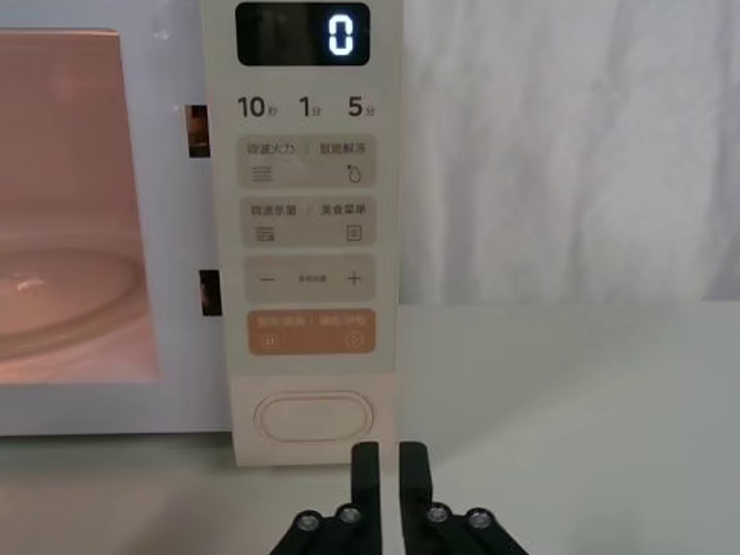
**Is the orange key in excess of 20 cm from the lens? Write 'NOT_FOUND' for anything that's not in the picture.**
yes

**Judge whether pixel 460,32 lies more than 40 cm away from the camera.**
yes

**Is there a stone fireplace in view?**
no

